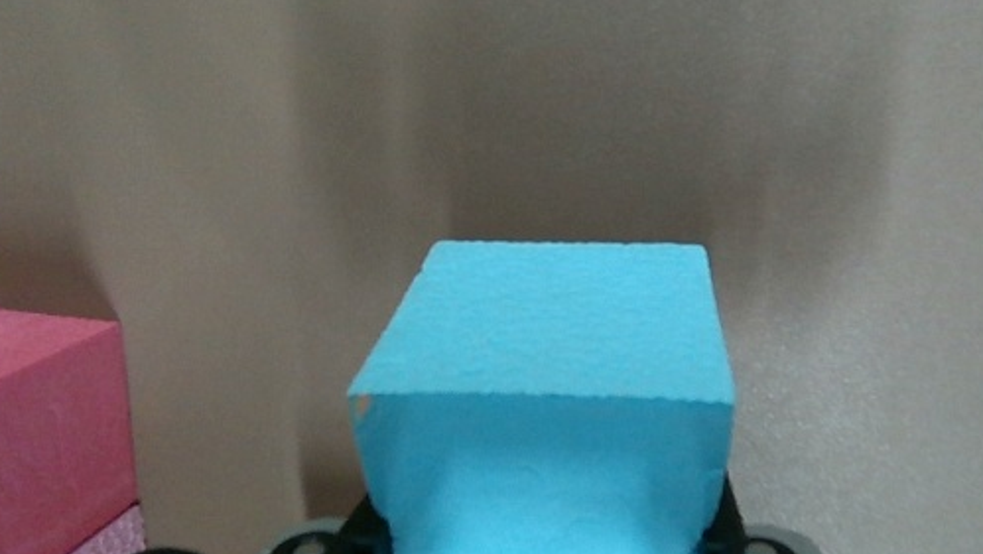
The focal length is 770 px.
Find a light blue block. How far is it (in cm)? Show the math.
Position in the image: (542, 395)
Opposite edges: (363, 464), (725, 464)
Apparent size = 725 − 363 = 362 px
True size ≈ 5.6 cm
Depth = focal length × true size / apparent size = 770 × 5.6 / 362 = 11.9 cm
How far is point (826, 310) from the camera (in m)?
0.189
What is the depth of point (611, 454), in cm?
11.6
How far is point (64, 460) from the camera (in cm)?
20.8
